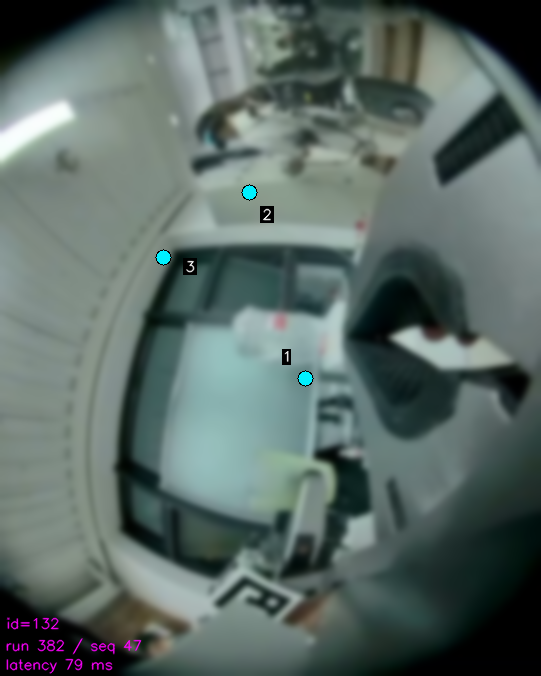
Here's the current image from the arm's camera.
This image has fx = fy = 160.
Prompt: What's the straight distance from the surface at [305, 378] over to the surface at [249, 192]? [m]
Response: 1.7 metres

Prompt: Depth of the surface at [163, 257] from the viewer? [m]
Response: 1.7 metres

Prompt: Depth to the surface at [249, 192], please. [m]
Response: 1.1 metres

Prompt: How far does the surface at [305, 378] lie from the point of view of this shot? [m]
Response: 1.3 metres

